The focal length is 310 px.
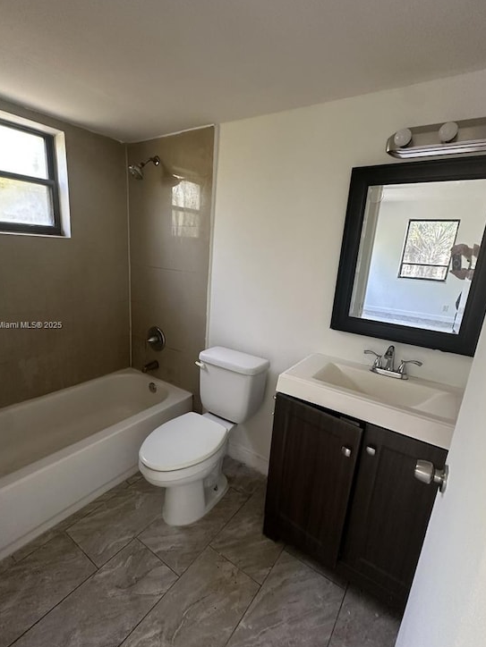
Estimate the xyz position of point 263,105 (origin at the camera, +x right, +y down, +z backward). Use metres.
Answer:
(0.10, -1.13, -1.63)

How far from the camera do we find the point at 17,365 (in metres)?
2.00

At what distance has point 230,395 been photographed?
1.87 meters

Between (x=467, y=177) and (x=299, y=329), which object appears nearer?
(x=467, y=177)

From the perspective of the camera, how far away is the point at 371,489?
1240mm

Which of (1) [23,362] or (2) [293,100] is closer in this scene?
(2) [293,100]

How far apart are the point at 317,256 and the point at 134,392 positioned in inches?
74.8

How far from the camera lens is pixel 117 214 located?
241cm

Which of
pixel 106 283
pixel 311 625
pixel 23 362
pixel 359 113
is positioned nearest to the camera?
pixel 311 625

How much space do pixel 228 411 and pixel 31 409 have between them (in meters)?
1.37

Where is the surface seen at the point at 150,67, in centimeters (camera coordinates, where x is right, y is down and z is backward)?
(-40, -109, -132)

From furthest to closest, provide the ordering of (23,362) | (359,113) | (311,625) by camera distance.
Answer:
(23,362) → (359,113) → (311,625)

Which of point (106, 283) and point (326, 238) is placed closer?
point (326, 238)

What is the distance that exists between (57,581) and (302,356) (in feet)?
5.17

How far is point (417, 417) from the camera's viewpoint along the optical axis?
113 cm

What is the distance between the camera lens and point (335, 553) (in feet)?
4.46

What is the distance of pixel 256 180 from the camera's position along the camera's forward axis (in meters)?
1.82

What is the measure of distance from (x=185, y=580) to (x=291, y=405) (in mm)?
920

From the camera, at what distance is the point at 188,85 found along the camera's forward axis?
1453 mm

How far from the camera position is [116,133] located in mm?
2169

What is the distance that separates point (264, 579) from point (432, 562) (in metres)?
0.97

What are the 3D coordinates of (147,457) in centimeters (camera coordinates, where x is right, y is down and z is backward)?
(-48, 66, -151)

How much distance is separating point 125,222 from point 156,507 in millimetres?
2048
